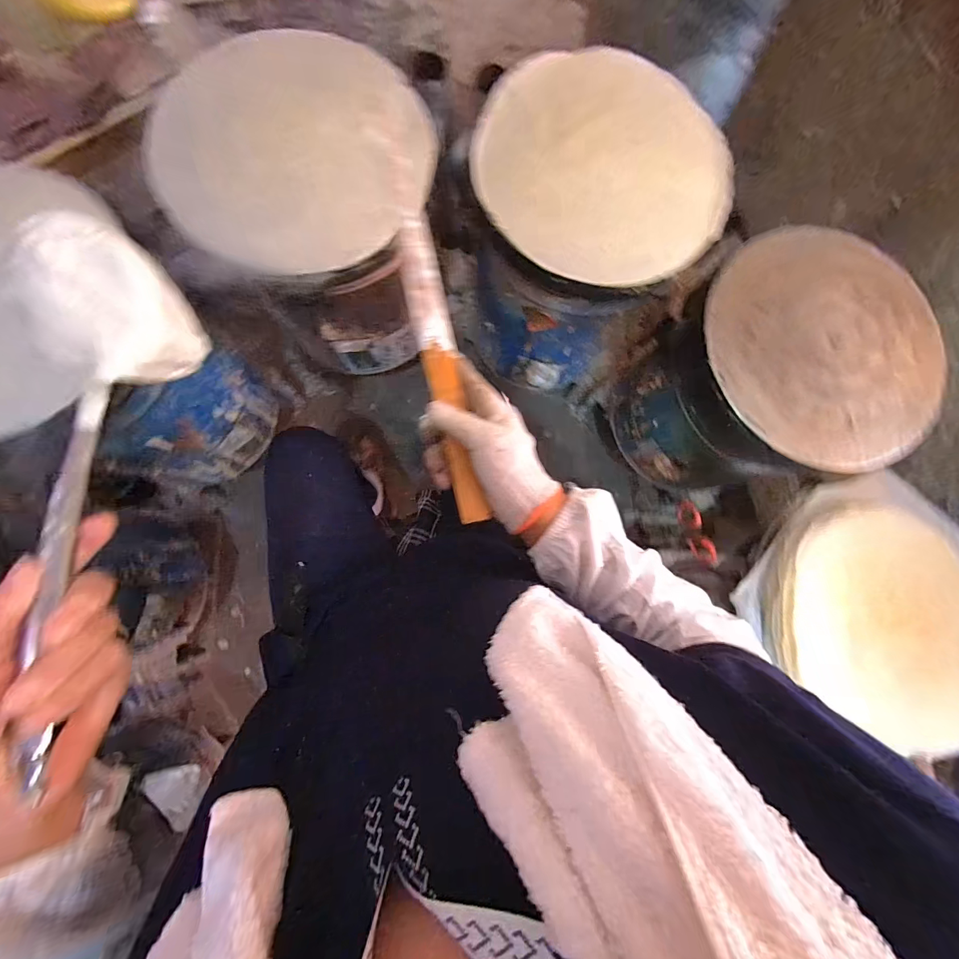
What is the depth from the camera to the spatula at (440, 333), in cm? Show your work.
Edges: (392, 142), (474, 522)
Real size parallel to the image plane ≈ 38.1 cm
Size in the image = √((474 - 392)² + (522 - 142)²) = 389 px
Focal length ≈ 410 px
Depth = focal length · real size / size in the image = 410 · 38.1 / 389 = 40.2 cm
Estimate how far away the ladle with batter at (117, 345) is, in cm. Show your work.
Edges: (35, 217), (35, 797)
Real size parallel to the image plane ≈ 39.3 cm
Size in the image = 797 - 217 = 580 px
Depth = focal length · real size / size in the image = 410 · 39.3 / 580 = 27.8 cm
